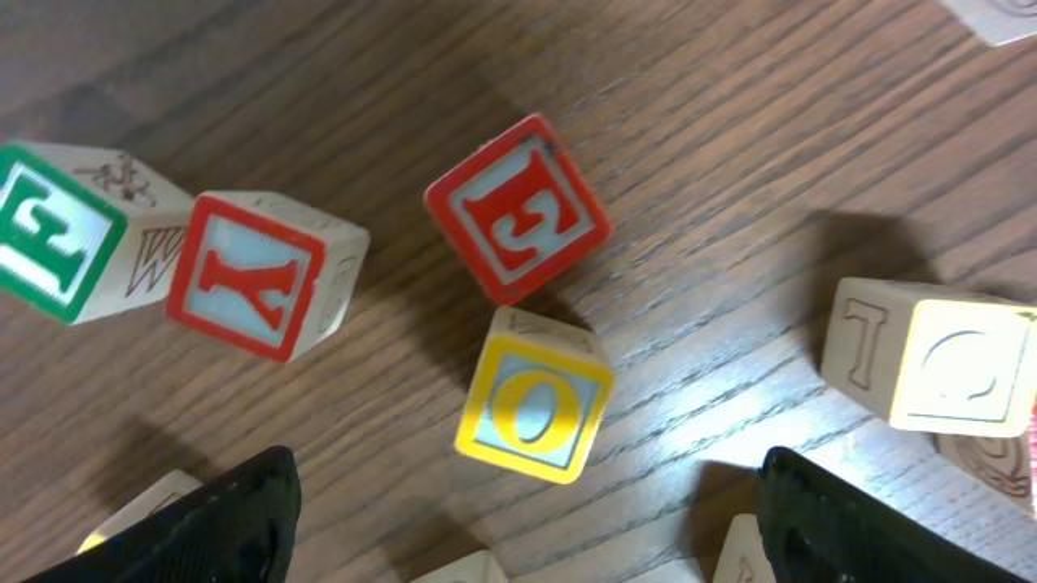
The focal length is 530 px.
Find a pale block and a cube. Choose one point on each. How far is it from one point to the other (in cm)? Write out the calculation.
Pale block: pixel (930, 357), depth: about 11.4 cm
Cube: pixel (541, 386), depth: about 11.6 cm
Difference in the image plane: about 8.5 cm
Depth difference = 11.6 - 11.4 = 0.2 cm
Total distance = sqrt(difference in the image plane^2 + depth difference^2) = sqrt(8.5^2 + 0.2^2) = 8.5 cm
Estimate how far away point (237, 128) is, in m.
0.138
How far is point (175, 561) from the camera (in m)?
0.065
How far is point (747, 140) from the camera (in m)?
0.136
